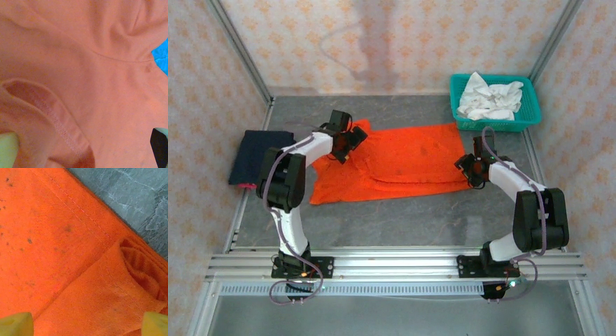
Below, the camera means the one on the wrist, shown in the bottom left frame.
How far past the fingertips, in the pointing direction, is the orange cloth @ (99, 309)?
around 2.2 centimetres

